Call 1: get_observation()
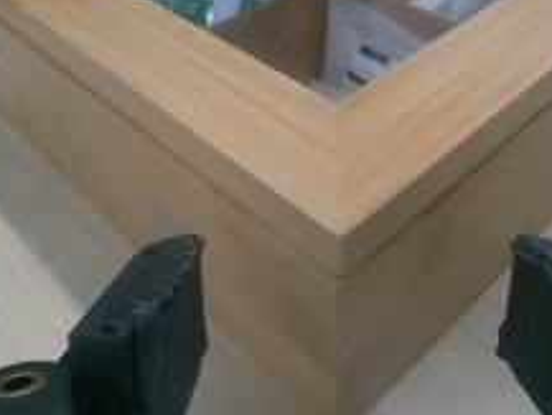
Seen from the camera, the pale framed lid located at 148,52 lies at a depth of 13 centimeters.
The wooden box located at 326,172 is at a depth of 10 centimeters.
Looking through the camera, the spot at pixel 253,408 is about 15 centimeters away.
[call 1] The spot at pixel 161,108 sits 11 centimeters from the camera.
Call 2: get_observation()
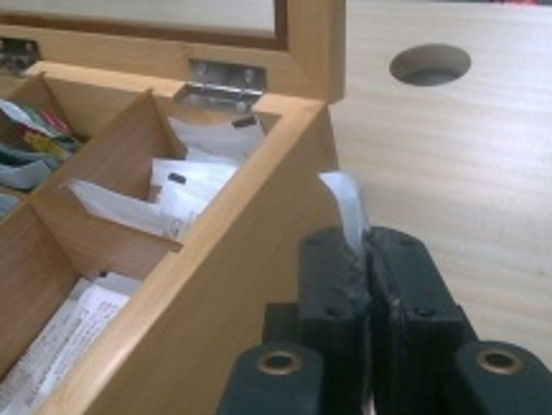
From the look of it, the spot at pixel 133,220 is 19 centimeters from the camera.
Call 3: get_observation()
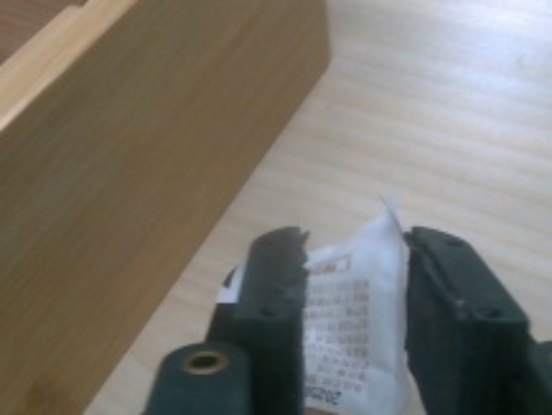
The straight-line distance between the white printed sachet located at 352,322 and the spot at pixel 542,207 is 9 centimeters.
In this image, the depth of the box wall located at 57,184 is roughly 11 centimeters.
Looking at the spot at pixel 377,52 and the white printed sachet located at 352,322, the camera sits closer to the white printed sachet located at 352,322.
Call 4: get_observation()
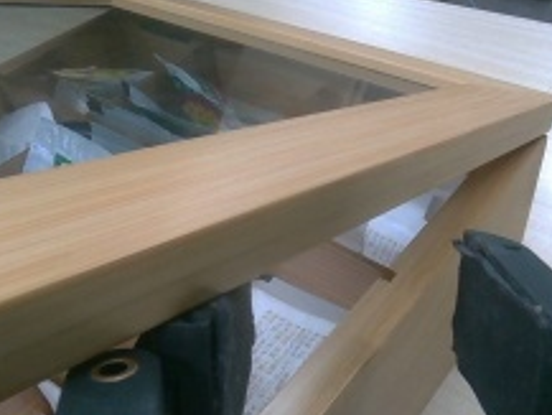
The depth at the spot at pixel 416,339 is 15 centimeters.
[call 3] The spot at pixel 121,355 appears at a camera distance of 15 centimeters.
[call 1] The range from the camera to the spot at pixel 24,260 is 20 centimeters.
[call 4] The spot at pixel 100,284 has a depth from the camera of 6 centimeters.
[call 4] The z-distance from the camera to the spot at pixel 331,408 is 12 centimeters.
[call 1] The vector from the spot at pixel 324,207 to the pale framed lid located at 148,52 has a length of 6 centimeters.
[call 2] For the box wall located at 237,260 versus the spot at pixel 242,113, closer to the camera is the box wall located at 237,260.
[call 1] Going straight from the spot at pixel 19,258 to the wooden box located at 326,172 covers 15 centimeters.
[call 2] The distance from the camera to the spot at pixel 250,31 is 22 centimeters.
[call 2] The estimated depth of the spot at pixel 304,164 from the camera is 20 centimeters.
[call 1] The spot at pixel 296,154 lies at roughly 10 centimeters from the camera.
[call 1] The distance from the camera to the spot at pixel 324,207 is 9 centimeters.
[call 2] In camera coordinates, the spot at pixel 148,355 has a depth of 15 centimeters.
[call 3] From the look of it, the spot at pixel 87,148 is 11 centimeters from the camera.
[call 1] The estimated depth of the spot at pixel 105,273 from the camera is 19 centimeters.
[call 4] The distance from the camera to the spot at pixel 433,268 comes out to 14 centimeters.
